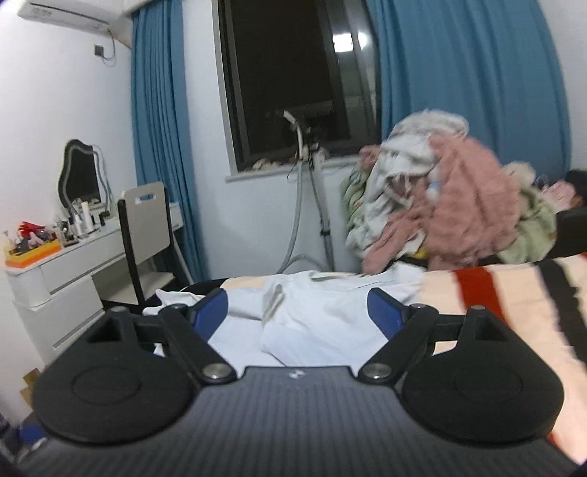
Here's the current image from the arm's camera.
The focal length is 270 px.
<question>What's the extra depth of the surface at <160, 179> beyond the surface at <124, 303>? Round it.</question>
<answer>0.6 meters</answer>
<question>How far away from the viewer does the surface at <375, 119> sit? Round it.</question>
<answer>1.6 meters</answer>
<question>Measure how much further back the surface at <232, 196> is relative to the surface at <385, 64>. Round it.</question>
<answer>0.5 meters</answer>
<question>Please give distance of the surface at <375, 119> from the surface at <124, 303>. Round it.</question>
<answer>1.8 meters</answer>
